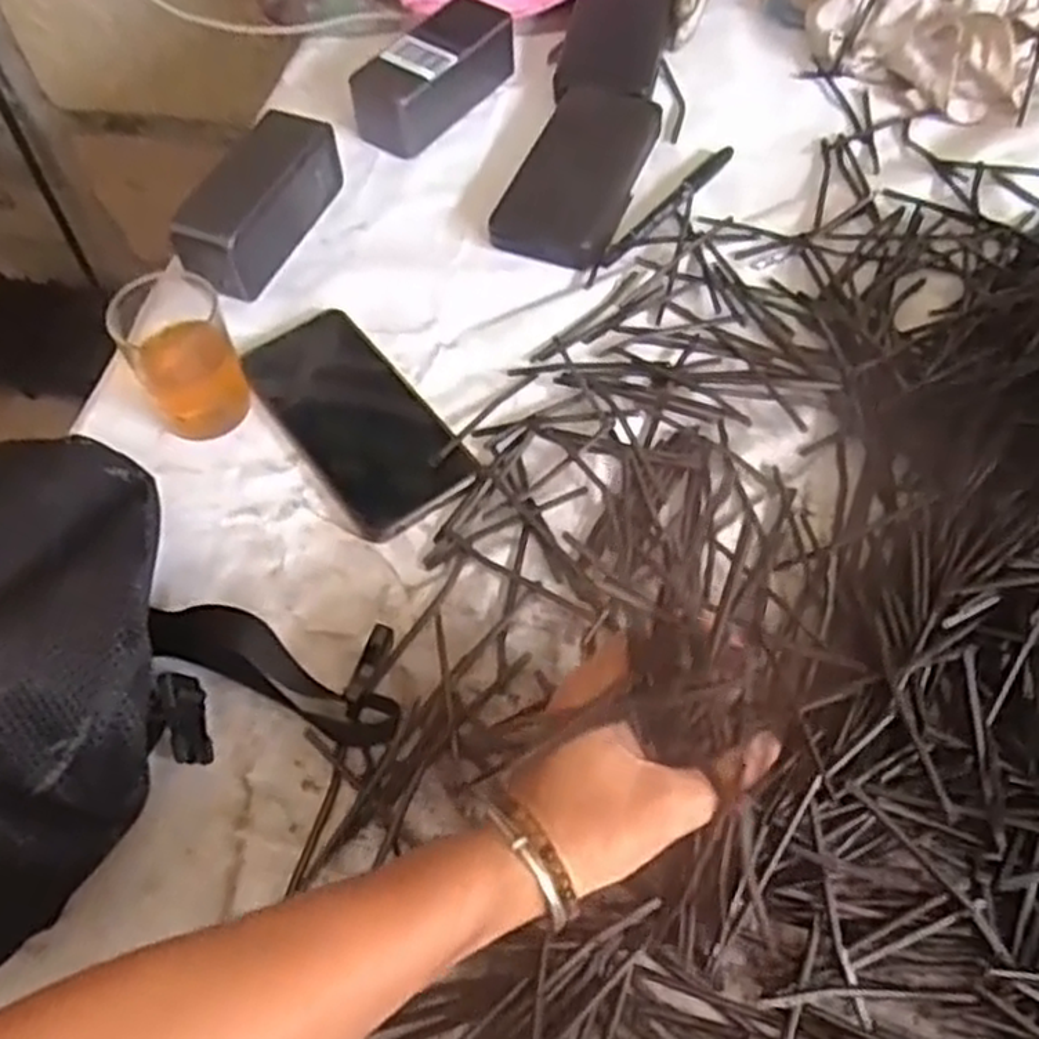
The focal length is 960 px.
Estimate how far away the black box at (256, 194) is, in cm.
62.9
